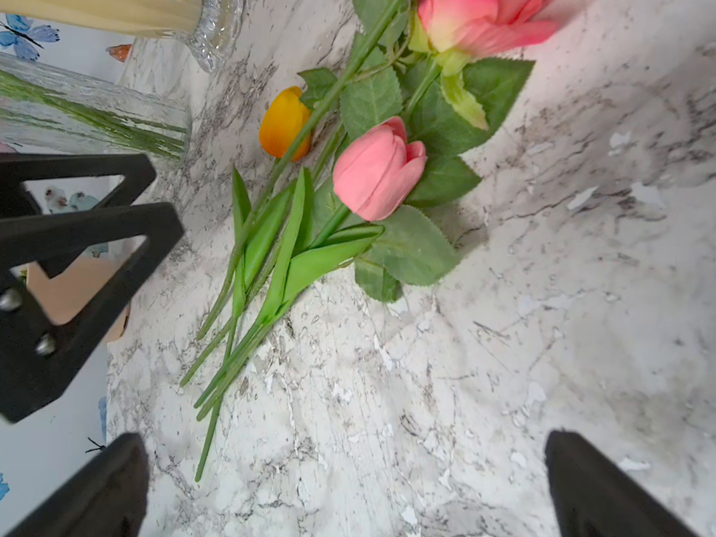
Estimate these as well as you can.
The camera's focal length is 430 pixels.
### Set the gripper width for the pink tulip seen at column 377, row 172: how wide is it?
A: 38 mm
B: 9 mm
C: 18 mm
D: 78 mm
A: 38 mm

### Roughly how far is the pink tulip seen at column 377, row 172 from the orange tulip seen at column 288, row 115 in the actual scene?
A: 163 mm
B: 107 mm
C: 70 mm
B: 107 mm

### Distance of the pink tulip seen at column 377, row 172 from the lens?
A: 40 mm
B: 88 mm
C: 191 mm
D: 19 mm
C: 191 mm

